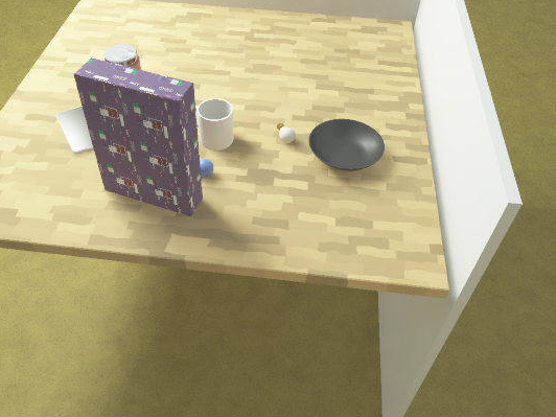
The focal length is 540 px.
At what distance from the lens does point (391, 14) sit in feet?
5.343

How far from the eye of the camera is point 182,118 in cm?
90.2

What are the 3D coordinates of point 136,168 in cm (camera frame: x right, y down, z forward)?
(-27.4, -7.7, 103.3)

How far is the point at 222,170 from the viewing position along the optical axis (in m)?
1.176

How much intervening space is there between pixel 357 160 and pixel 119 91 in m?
0.551

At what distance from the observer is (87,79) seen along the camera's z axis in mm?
905

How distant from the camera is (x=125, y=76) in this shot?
90.7cm

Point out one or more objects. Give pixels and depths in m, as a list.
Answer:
- phone (75,130): 1.231 m
- bowl (346,144): 1.245 m
- box (142,134): 0.956 m
- mug (215,130): 1.174 m

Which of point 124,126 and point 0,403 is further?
point 0,403

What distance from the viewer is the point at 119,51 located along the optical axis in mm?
1196

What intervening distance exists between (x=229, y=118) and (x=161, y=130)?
0.267 m

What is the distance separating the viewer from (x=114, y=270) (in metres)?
1.853

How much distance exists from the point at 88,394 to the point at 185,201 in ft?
2.749

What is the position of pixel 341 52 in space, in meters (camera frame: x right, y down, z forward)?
(0.175, -0.435, 1.509)

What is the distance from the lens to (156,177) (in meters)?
1.030

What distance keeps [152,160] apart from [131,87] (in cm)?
15.8

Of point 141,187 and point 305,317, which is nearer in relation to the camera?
point 141,187
